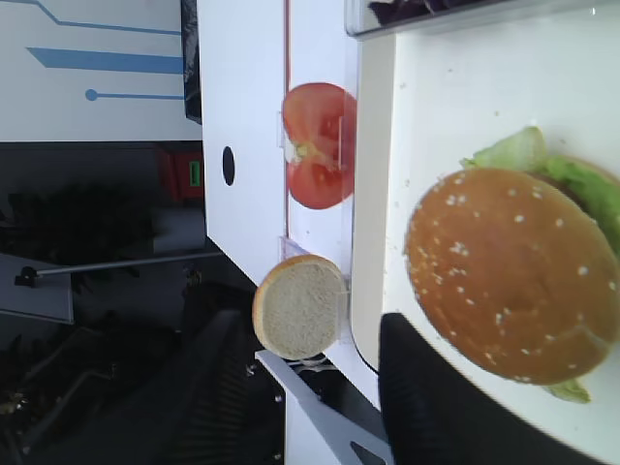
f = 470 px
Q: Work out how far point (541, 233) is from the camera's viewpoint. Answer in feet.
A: 0.5
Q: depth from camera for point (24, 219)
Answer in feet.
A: 10.4
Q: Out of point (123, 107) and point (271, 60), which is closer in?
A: point (271, 60)
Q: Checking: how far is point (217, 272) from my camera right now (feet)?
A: 11.7
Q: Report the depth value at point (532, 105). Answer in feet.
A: 0.8
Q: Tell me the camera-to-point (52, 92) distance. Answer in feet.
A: 4.5
